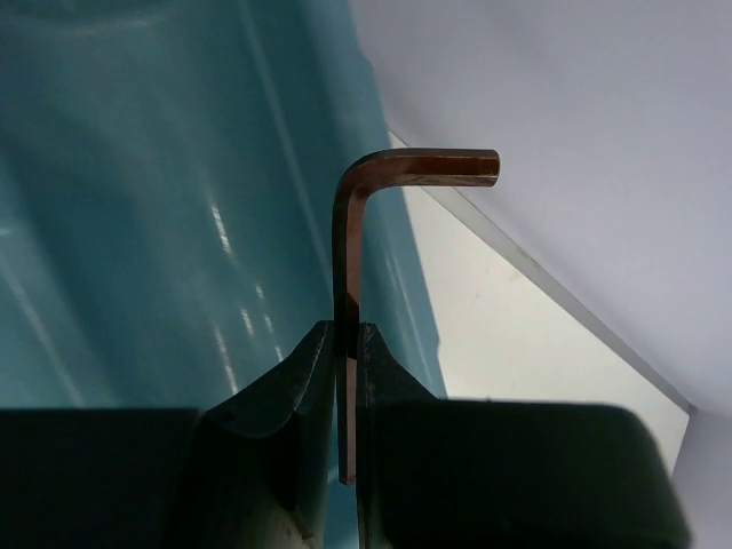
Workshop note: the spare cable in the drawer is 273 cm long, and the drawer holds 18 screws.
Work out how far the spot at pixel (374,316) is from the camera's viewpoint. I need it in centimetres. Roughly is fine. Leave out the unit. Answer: 20
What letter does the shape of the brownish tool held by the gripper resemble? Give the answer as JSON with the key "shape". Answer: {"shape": "L"}
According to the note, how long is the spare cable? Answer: 273 cm
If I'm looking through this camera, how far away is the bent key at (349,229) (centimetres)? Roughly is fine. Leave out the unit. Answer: 11
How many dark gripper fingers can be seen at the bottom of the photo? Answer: Two gripper fingers can be seen.
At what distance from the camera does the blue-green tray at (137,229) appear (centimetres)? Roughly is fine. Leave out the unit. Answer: 21
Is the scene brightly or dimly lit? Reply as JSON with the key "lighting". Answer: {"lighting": "dim"}
